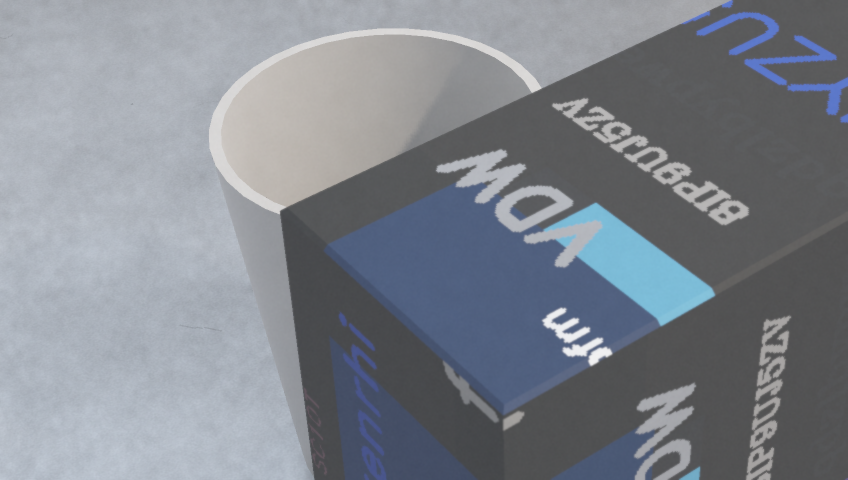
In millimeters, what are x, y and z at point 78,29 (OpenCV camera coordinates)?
(-137, -83, 658)

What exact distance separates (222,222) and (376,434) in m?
0.321

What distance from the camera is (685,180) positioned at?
24.2 cm

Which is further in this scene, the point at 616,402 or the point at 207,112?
the point at 207,112

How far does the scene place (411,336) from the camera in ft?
0.727

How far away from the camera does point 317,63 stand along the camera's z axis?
43.9 centimetres

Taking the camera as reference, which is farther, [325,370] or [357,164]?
[357,164]

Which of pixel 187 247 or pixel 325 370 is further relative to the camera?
pixel 187 247

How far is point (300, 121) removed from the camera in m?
0.444

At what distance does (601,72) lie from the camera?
0.868 ft

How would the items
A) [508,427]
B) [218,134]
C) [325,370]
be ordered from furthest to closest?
[218,134] > [325,370] > [508,427]

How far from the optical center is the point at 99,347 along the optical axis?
0.515 meters

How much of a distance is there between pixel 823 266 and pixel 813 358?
19 mm

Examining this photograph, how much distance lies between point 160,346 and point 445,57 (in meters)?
0.141

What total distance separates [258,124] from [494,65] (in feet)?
0.207

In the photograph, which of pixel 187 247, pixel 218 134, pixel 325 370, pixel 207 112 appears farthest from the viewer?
pixel 207 112

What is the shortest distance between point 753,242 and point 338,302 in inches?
2.33

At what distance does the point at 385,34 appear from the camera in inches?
17.28

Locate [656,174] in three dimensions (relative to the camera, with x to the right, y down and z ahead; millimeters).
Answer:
(34, -10, 243)

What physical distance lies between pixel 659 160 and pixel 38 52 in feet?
1.462

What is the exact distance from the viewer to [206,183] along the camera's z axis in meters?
0.577

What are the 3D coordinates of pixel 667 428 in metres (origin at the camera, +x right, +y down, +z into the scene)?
(0.034, 0.027, 0.234)

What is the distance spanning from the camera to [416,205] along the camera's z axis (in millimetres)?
240
